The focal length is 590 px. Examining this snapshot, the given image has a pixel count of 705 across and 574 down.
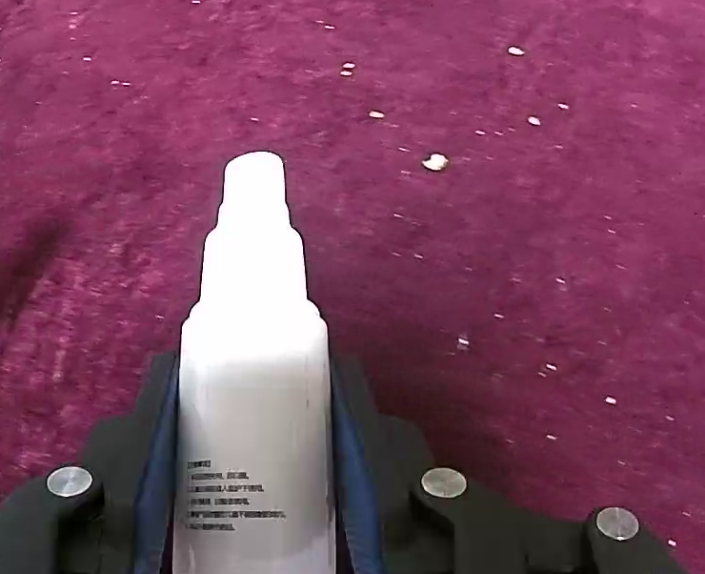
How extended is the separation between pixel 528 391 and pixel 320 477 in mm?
89

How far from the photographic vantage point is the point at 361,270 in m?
0.191

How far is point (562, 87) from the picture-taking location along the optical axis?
0.780 ft

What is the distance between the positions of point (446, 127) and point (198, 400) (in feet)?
0.528

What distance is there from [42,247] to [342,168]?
116 millimetres

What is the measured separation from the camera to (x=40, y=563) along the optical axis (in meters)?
0.060

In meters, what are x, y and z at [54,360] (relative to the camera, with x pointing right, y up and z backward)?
(-0.095, -0.026, -0.171)

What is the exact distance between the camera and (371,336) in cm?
17.9

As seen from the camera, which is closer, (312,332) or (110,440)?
(110,440)

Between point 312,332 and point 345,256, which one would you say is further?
point 345,256

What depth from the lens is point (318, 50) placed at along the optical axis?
249 mm

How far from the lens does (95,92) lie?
23.7 cm

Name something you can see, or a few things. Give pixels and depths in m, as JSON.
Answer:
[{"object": "white spray bottle", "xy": [253, 400], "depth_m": 0.101}]

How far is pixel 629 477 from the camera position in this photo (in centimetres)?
15.5

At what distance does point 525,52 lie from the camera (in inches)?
9.79

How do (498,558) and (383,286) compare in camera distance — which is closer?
(498,558)

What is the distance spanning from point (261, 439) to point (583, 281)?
0.133 m

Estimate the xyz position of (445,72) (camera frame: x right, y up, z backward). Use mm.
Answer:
(43, 91, -241)
